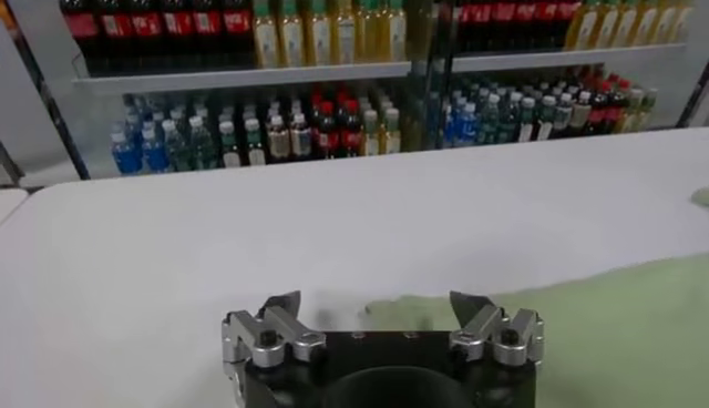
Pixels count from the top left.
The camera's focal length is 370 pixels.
Looking at the surface at <680, 162> and the surface at <352, 277>, the one further back is the surface at <680, 162>.
The picture puts the surface at <408, 82> at a depth of 111.5 cm.
The picture puts the surface at <633, 390> at a depth of 20.2 cm.
From the lens, the surface at <438, 292> is about 25.9 cm away.
From the lens, the surface at <369, 115> is about 113.4 cm away.
